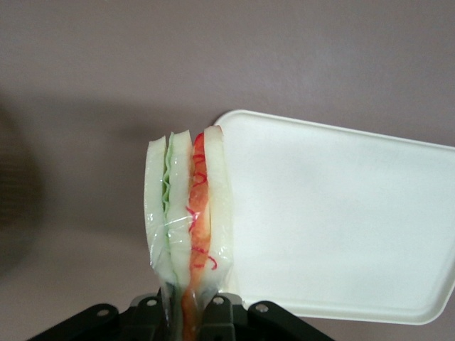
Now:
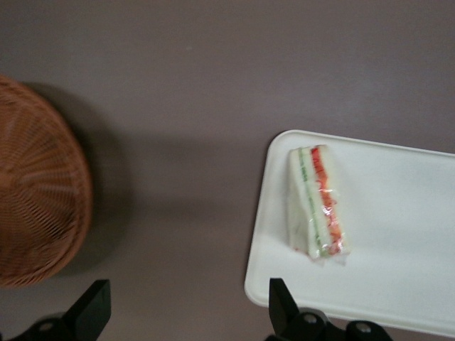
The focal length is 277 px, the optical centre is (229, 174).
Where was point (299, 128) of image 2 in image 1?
[247, 108]
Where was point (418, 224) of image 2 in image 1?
[373, 216]
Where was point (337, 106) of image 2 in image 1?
[292, 82]
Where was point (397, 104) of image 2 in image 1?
[358, 82]
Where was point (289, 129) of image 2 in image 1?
[235, 109]
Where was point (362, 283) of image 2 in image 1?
[315, 279]
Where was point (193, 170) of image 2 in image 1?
[118, 159]
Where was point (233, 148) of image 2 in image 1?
[167, 131]
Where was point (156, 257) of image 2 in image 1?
[77, 263]
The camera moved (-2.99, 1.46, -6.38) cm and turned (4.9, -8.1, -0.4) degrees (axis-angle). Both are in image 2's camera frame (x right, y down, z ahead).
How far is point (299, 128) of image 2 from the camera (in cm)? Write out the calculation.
In image 1: (247, 108)
Lens distortion: small
Corrected for the turn = (247, 108) rotated by (-4.9, 8.1, 0.4) degrees = (287, 132)
Disparity in x = 287 - 299 = -12 px
Pixels from centre = 287 - 229 = 58 px
Depth = (focal length * move right - pixels from centre * move ahead) / disparity = (277 * (-2.99) - 58 * (-6.38)) / (-12) = (-828.23 - (-370.04)) / (-12) = -458.19 / (-12) = 38.2 cm
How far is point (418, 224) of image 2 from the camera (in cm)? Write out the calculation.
In image 1: (373, 216)
Lens distortion: small
Corrected for the turn = (373, 216) rotated by (-4.9, 8.1, 0.4) degrees = (430, 247)
Disparity in y = 247 - 224 = 23 px
Pixels from centre = 247 - 174 = 73 px
Depth = (focal length * move down - pixels from centre * move ahead) / disparity = (277 * 1.46 - 73 * (-6.38)) / 23 = (404.42 - (-465.74)) / 23 = 870.16 / 23 = 37.8 cm
